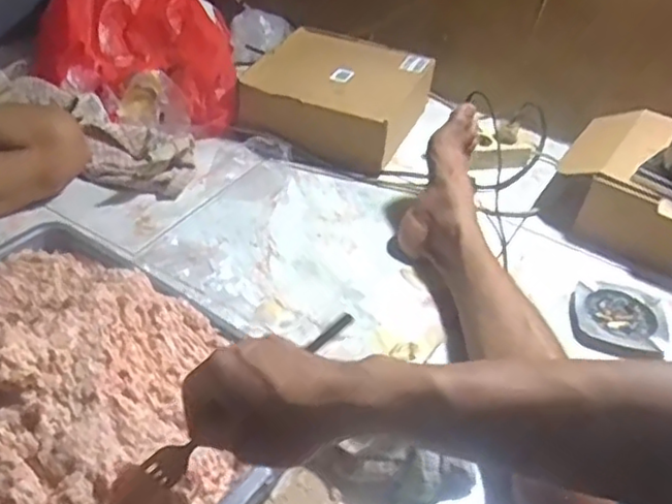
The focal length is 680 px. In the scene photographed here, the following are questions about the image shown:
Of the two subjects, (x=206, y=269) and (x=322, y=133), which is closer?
(x=206, y=269)

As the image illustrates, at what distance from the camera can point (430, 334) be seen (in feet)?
2.77

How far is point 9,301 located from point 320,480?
0.35 meters

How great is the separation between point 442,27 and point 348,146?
1.075 ft

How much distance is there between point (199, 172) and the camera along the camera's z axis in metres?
1.05

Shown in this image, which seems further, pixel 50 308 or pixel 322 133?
pixel 322 133

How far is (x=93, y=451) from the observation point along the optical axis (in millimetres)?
514

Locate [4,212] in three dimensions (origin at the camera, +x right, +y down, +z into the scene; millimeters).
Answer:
(-456, -55, 919)

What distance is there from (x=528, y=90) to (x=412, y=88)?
245 mm

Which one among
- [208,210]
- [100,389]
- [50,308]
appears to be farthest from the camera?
[208,210]

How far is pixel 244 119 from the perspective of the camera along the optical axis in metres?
1.12

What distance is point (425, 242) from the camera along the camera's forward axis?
3.022 feet

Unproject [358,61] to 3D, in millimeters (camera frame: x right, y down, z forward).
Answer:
(38, -324, 1174)

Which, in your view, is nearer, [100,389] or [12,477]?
[12,477]

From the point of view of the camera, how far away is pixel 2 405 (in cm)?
54.6

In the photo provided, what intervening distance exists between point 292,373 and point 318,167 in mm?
729

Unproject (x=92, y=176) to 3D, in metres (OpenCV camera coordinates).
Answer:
(-0.362, -0.113, 1.000)

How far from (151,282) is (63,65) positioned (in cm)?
62.7

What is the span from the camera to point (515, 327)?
2.451 feet

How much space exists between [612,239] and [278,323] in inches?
20.09

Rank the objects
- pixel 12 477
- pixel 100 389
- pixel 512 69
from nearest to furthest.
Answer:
pixel 12 477, pixel 100 389, pixel 512 69

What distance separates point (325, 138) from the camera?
1.10 metres

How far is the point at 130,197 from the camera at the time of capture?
3.241ft
